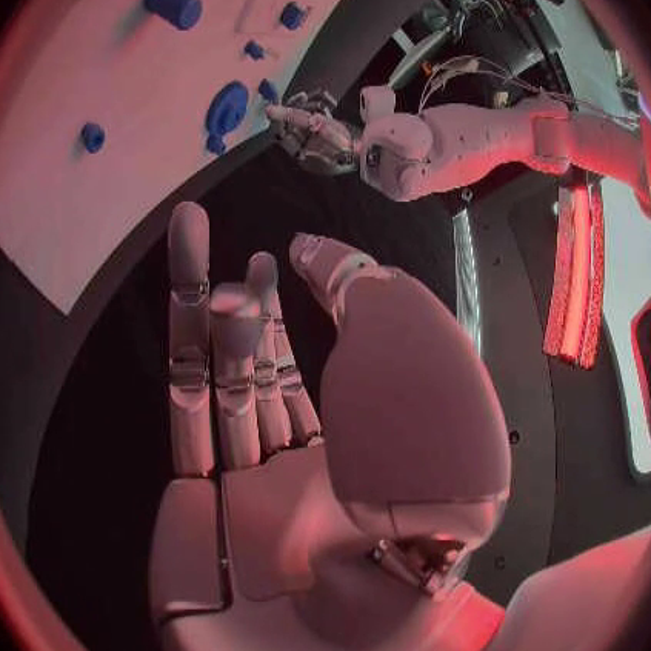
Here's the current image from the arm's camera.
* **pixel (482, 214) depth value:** 6 ft.
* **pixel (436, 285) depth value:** 5 ft.
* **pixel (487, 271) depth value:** 5 ft.
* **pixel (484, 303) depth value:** 5 ft.
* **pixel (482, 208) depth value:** 6 ft.
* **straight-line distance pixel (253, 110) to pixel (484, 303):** 6 ft.
